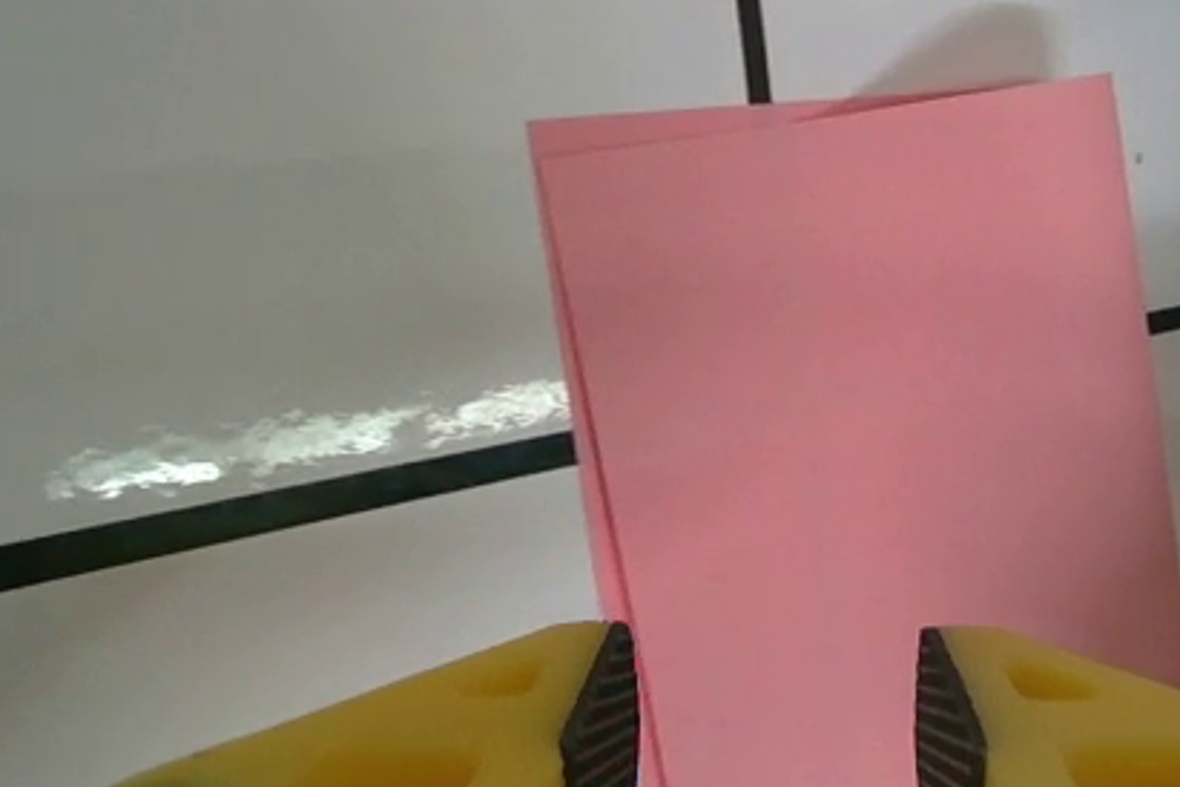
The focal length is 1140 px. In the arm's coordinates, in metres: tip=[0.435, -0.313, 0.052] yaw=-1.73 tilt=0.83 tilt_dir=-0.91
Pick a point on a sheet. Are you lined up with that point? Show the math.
Sheet: at (854, 429)
Going straight down, the gripper lands at: (555, 601)
Offset right in the image ≈ 0.043 m
Offset up in the image ≈ 0.018 m
Image right, in the arm's axes = (cos(yaw), sin(yaw)) = (cos(-1.73), sin(-1.73)) = (-0.159, -0.987)
Image up, in the arm's axes = (-sin(yaw), cos(yaw)) = (0.987, -0.159)
Move = offset right × image right + offset up × image up = 0.043 × (-0.159, -0.987) + 0.018 × (0.987, -0.159) = (0.011, -0.045) m
Goal = tip + move = (0.435, -0.313) + (0.011, -0.045) = (0.446, -0.358) m
Length of the move = √(0.011² + (-0.045)²) = 0.046 m
Lined up (within 0.02 m)? 0.046 ≥ 0.02, so no
